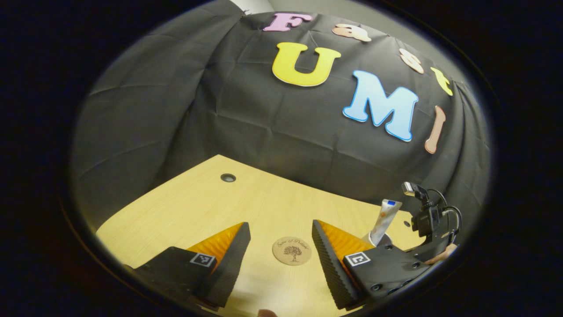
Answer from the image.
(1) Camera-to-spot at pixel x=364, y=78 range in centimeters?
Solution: Approximately 52.9 cm.
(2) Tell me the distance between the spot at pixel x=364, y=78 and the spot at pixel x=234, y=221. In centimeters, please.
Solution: Around 91.4 cm, point to point.
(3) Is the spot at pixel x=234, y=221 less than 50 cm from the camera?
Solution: yes
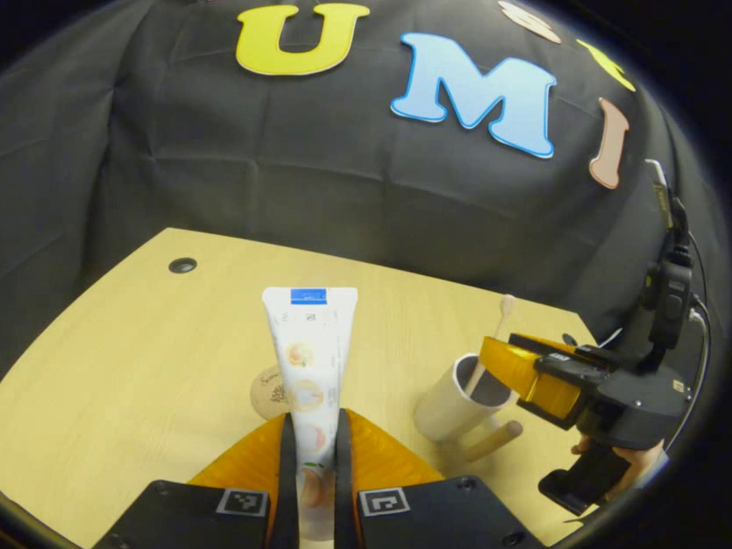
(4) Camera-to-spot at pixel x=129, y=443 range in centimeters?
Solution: Approximately 17.1 cm.
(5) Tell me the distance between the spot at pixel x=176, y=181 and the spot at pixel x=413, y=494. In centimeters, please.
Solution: Around 90.4 cm, point to point.
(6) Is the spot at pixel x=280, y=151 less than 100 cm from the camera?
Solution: yes
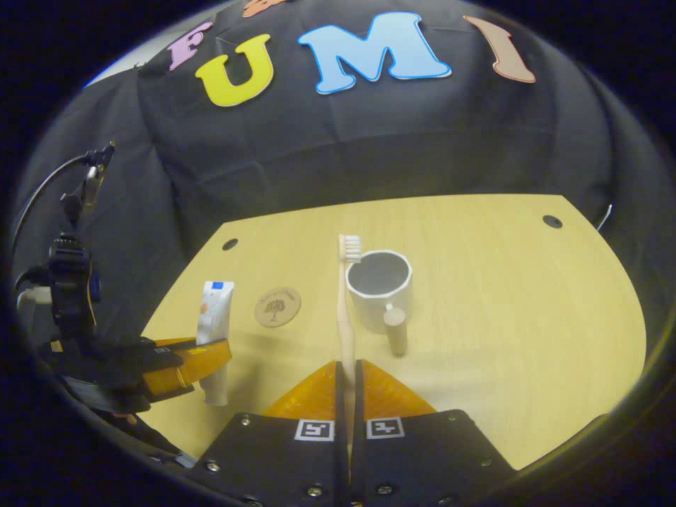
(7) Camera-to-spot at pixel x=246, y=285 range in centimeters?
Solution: Approximately 45.1 cm.
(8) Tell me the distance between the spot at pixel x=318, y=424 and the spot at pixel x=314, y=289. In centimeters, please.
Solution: Around 33.2 cm, point to point.
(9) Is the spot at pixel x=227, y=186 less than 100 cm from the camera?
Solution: yes
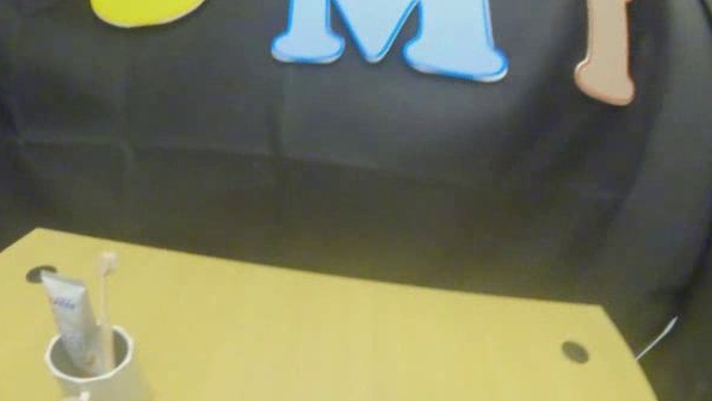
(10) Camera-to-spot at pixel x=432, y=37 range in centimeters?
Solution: Approximately 51.2 cm.
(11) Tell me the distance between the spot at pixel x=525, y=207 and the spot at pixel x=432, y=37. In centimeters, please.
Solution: Around 32.1 cm, point to point.
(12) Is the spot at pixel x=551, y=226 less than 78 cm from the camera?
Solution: yes
